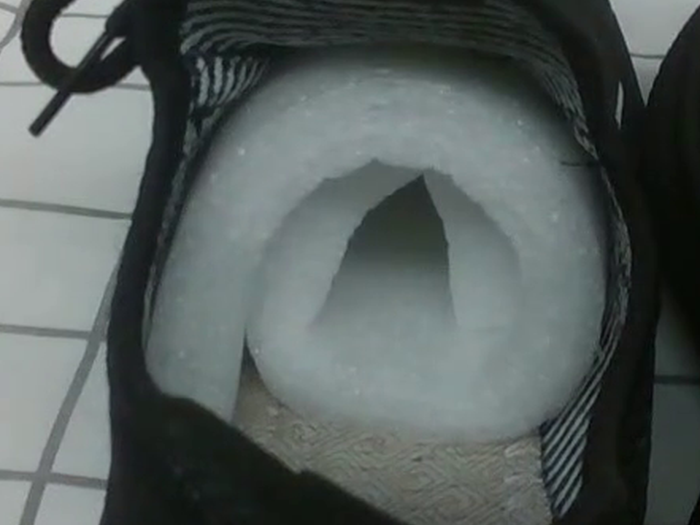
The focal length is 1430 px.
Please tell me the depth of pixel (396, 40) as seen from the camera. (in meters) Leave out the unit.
0.213
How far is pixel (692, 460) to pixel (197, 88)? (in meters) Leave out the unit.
0.122
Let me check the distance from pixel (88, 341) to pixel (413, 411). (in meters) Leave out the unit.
0.084
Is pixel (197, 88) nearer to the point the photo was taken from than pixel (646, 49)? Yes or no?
yes
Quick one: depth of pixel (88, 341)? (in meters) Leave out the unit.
0.298
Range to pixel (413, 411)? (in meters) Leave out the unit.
0.245
